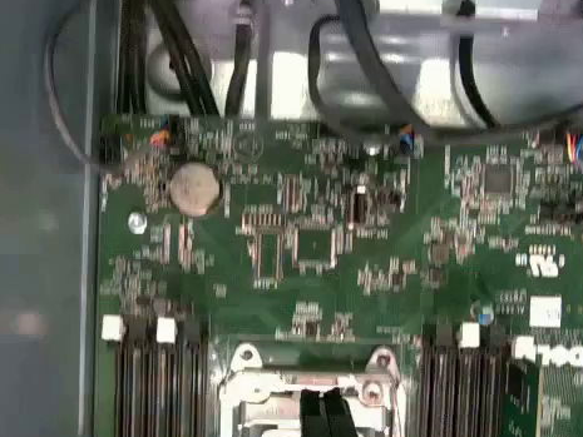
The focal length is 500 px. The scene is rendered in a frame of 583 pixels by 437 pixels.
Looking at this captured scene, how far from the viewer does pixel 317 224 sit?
0.671ft

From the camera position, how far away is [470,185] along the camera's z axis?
0.20 meters

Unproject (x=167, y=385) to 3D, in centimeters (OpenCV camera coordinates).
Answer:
(-5.1, 6.8, 20.0)

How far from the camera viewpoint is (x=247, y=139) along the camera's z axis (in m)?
0.21

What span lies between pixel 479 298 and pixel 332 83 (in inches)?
4.37

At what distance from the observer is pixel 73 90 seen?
18.6 cm

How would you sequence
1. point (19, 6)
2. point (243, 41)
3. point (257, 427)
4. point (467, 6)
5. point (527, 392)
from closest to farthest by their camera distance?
point (467, 6) → point (19, 6) → point (527, 392) → point (257, 427) → point (243, 41)

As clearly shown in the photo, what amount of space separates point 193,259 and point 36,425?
81 millimetres

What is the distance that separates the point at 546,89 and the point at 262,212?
136 millimetres

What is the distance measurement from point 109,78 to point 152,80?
0.02m

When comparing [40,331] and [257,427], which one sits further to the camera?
[257,427]

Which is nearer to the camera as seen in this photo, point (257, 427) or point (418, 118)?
point (418, 118)

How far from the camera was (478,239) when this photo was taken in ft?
0.67

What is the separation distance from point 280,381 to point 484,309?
8.6 centimetres

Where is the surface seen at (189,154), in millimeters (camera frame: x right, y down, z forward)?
(-42, -26, 205)

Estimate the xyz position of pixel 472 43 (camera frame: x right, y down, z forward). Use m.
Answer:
(0.076, -0.074, 0.210)

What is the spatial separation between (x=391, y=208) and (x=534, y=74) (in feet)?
0.29

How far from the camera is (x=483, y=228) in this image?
204mm

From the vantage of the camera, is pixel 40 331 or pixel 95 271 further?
pixel 95 271

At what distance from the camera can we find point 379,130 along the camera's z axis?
20.7cm

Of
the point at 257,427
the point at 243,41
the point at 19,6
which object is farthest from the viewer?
the point at 243,41

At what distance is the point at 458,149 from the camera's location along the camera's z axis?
20.5 centimetres

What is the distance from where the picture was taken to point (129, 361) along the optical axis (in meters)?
0.20
